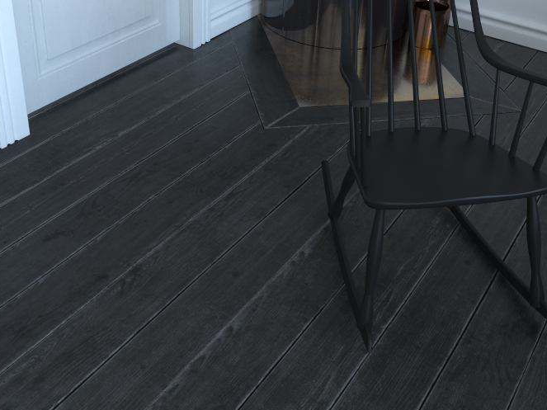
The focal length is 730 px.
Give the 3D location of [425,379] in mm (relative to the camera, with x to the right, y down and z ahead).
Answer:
(372, 420, 1845)

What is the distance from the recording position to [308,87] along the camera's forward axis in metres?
3.01

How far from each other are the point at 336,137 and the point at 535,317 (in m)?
1.00

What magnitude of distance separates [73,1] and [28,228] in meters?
0.93

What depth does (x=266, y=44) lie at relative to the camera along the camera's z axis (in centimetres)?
334

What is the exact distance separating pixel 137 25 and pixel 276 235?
50.3 inches

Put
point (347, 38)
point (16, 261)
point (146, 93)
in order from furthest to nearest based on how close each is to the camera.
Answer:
1. point (146, 93)
2. point (16, 261)
3. point (347, 38)

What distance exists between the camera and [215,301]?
2019mm

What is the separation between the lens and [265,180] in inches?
97.3

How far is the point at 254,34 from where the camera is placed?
11.2ft

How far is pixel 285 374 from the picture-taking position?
6.04 feet

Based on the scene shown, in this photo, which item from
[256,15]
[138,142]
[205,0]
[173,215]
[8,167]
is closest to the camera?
[173,215]

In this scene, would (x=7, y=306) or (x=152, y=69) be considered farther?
(x=152, y=69)

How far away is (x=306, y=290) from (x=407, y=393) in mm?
403

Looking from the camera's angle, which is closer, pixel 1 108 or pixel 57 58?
pixel 1 108

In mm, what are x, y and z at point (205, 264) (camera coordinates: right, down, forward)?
(-195, 166, 2133)

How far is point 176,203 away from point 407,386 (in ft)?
3.07

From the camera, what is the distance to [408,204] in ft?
5.73

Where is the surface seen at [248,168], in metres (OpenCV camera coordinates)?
(-0.09, -0.13, 2.52)

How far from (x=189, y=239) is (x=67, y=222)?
0.38 m

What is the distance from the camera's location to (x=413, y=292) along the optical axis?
208 cm

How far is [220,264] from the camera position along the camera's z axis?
7.00 ft

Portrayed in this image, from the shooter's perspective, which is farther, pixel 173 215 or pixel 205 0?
pixel 205 0
